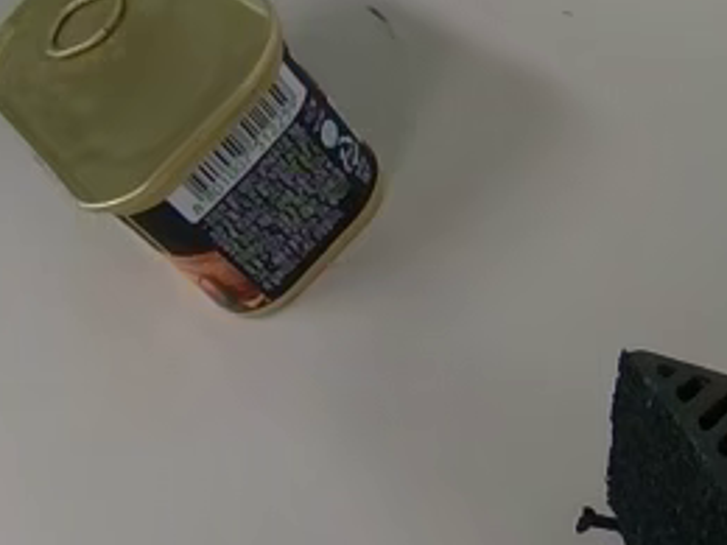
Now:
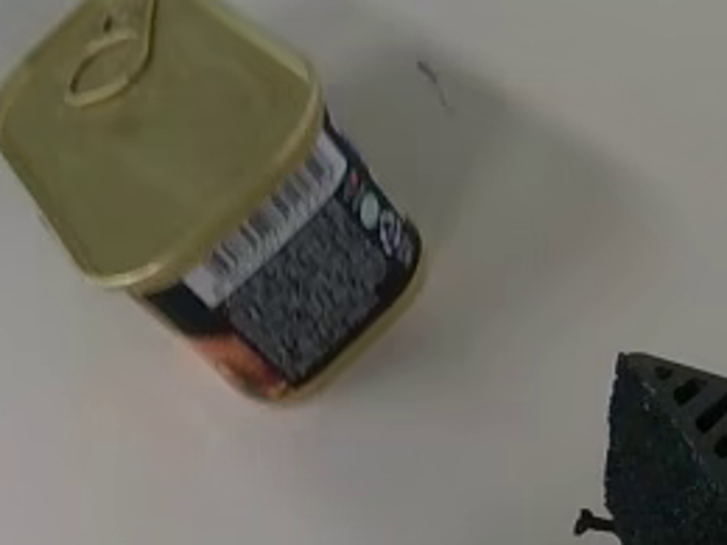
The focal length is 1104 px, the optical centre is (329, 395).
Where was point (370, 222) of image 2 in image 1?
[330, 143]
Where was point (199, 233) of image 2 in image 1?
[178, 159]
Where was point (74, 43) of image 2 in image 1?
[52, 2]
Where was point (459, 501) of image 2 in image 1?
[421, 382]
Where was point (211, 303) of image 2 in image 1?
[192, 218]
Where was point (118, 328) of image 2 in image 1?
[107, 265]
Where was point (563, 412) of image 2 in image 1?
[508, 298]
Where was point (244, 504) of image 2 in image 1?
[231, 405]
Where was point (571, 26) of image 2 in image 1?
out of view
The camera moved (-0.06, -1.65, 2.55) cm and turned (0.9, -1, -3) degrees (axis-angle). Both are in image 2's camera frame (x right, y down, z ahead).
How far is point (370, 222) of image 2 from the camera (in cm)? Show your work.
In image 1: (330, 143)
Lens distortion: small
Corrected for the turn = (330, 143) rotated by (-0.9, 1, 3) degrees = (362, 162)
Disparity in y = 162 - 222 = -60 px
Pixels from centre = 162 - 395 = -233 px
Depth = (focal length × move down - pixels from centre × move ahead) / disparity = (1104 × (-1.65) - (-233) × 2.55) / (-60) = (-1821.6 - (-594.15)) / (-60) = -1227.45 / (-60) = 20.5 cm
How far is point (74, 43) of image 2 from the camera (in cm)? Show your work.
In image 1: (52, 2)
Lens distortion: small
Corrected for the turn = (52, 2) rotated by (-0.9, 1, 3) degrees = (94, 10)
Disparity in y = 10 - 43 = -33 px
Pixels from centre = 10 - 395 = -385 px
Depth = (focal length × move down - pixels from centre × move ahead) / disparity = (1104 × (-1.65) - (-385) × 2.55) / (-33) = (-1821.6 - (-981.75)) / (-33) = -839.85 / (-33) = 25.4 cm
